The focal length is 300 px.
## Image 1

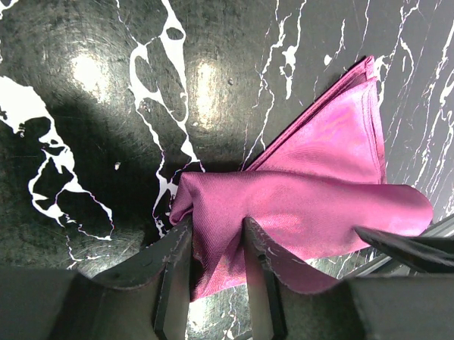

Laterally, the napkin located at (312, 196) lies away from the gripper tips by 5cm right.
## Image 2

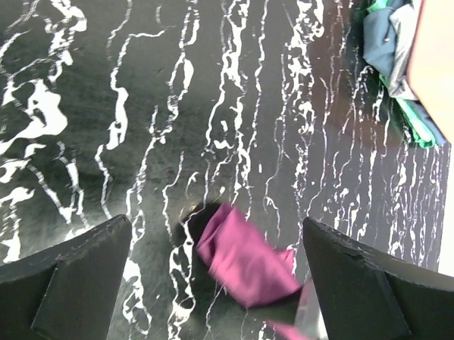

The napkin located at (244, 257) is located 16cm from the end effector's fingertips.
